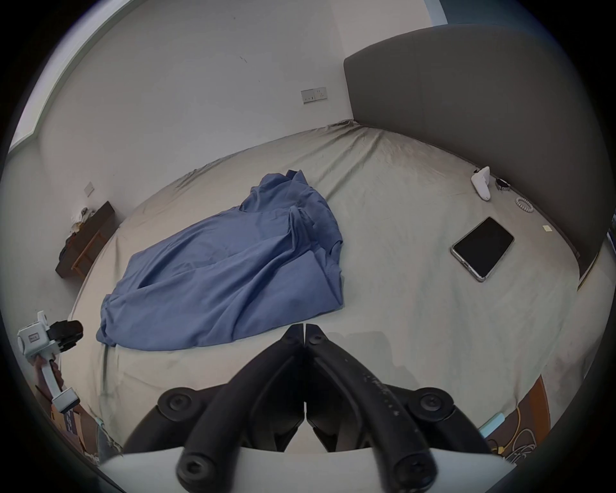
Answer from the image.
distance to pixel 348,175 minus distance to pixel 409,270 (inches):
9.0
sensor-to-pixel 441,183 distance (inches):
13.8
lens-to-pixel 367,357 distance (inches):
6.5
pixel 389,291 depth estimate (inches):
8.3
closest to lens, pixel 315,212 or pixel 263,269:
pixel 263,269
